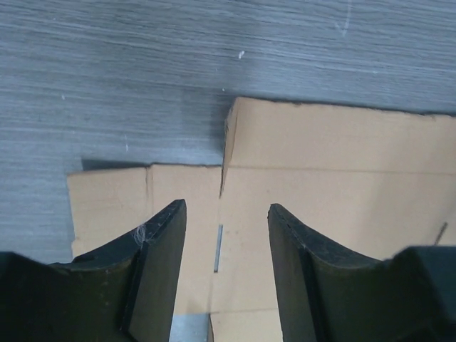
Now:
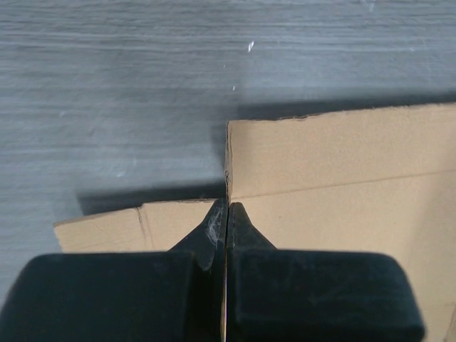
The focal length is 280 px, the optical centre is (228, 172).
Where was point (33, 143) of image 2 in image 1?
[31, 122]
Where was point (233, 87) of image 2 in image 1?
[222, 89]
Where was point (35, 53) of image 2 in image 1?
[45, 39]
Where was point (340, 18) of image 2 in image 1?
[318, 39]
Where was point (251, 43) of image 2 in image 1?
[242, 51]
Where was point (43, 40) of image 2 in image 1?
[54, 28]
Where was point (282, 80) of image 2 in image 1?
[266, 86]
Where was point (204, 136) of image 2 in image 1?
[193, 129]
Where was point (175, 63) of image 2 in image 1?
[174, 62]
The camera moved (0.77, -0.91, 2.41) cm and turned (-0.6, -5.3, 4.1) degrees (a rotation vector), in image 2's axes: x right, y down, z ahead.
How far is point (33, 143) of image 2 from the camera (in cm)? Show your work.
Match in image 1: (31, 122)
Lens distortion: small
Corrected for the turn = (31, 122) rotated by (0.6, 5.3, -4.1) degrees = (64, 134)
Shift in x = 64 - 33 = 31 px
Pixels from centre = 64 - 228 = -164 px
Depth = (focal length · move right - pixels from centre · move ahead) / shift = (280 · 0.77 - (-164) · 2.41) / 31 = (215.6 - (-395.24)) / 31 = 610.84 / 31 = 19.7 cm
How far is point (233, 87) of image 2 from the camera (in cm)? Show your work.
Match in image 1: (222, 89)
Lens distortion: small
Corrected for the turn = (222, 89) rotated by (0.6, 5.3, -4.1) degrees = (242, 85)
Shift in x = 242 - 233 = 9 px, too small to triangulate
Depth by eye ≈ 18.8 cm
